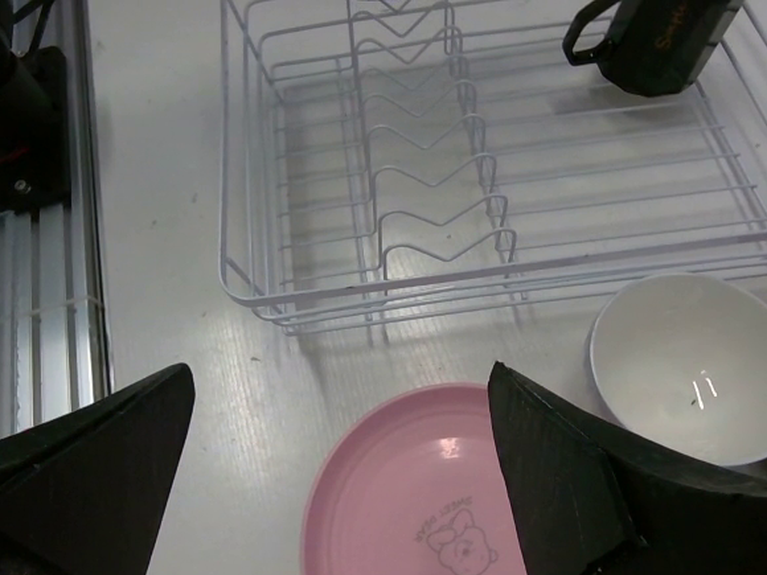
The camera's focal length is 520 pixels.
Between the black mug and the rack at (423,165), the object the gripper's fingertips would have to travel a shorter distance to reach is the rack.
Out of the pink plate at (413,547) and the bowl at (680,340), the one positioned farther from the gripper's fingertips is the bowl.
